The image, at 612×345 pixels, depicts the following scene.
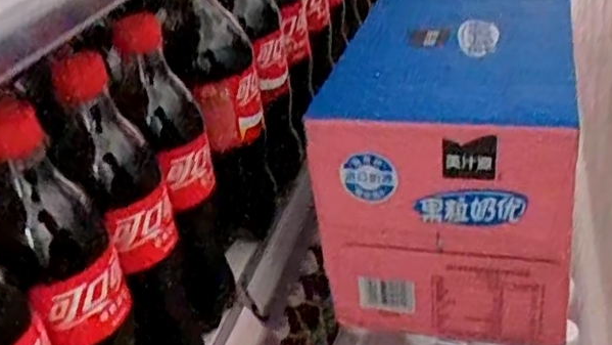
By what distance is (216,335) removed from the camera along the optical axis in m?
0.518

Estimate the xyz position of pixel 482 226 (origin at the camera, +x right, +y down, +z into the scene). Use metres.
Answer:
(0.132, 0.040, 0.509)

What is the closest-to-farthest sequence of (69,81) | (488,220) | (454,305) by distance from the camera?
1. (69,81)
2. (488,220)
3. (454,305)

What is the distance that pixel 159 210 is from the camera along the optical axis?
415mm

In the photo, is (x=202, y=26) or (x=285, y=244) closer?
(x=202, y=26)

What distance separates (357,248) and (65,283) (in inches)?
10.51

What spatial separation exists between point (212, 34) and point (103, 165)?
17.4 cm

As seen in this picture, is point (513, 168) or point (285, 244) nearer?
point (513, 168)

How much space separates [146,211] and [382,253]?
0.725 ft

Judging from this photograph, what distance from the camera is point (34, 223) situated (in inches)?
13.49

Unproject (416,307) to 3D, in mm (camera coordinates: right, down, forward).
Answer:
(93, 114, 577)

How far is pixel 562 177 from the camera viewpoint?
1.550 ft

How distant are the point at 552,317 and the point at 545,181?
0.446ft

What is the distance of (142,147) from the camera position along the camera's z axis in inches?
16.39

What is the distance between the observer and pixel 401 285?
570mm

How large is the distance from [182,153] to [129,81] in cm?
5.9

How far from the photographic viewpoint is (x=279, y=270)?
0.605 m

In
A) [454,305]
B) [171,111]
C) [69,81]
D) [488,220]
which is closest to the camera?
[69,81]

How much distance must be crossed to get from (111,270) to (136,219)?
0.129ft

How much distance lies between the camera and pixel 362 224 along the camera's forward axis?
0.545 metres

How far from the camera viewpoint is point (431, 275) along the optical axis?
0.553m

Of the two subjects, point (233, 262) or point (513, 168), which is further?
point (233, 262)

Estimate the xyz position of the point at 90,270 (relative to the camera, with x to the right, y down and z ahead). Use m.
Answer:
(-0.113, 0.051, 0.361)
